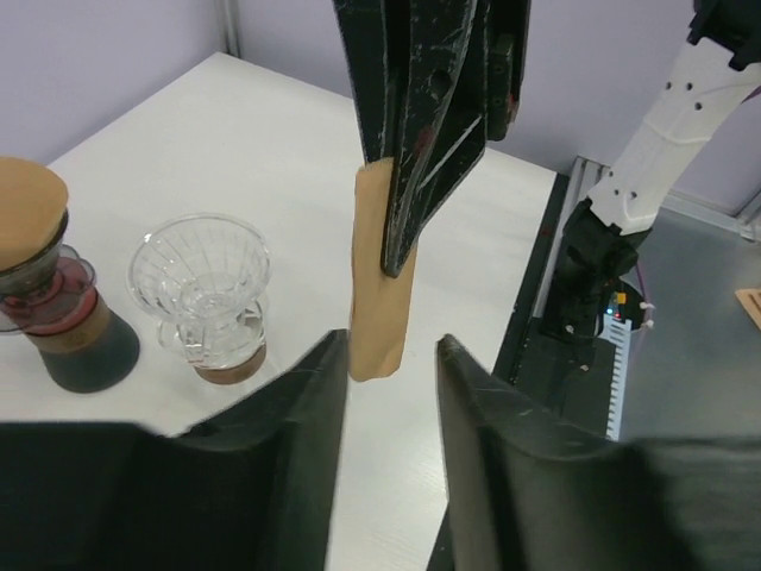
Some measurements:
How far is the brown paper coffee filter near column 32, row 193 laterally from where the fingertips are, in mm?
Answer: left 270
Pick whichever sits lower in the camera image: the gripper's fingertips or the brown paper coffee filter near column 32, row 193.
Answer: The gripper's fingertips
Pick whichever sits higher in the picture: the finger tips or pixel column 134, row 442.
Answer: The finger tips
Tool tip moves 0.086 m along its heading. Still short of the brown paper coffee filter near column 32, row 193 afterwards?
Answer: Yes
